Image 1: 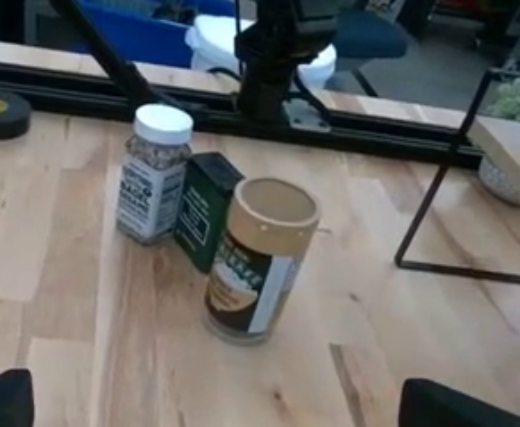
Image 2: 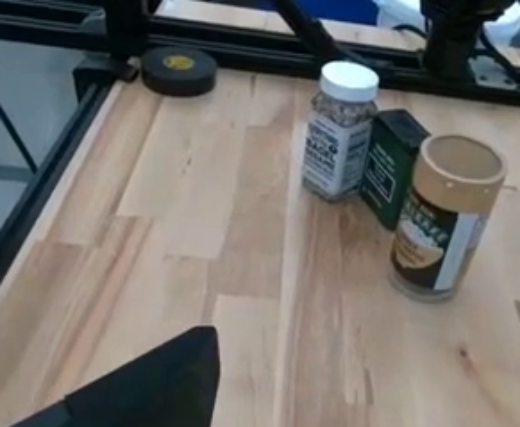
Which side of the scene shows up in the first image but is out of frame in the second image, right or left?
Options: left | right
right

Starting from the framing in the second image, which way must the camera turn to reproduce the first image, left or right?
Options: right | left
right

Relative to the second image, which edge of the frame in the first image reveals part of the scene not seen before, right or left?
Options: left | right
right

